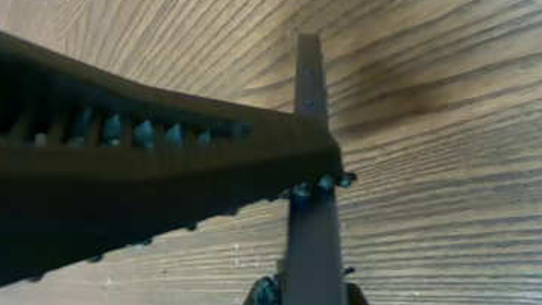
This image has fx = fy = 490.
the spot at pixel (x=477, y=240) observed depth (cm): 18
the spot at pixel (x=204, y=257) ↔ the spot at pixel (x=352, y=12) distance (cm): 20
sensor-to-spot at pixel (x=204, y=257) distance (cm): 34
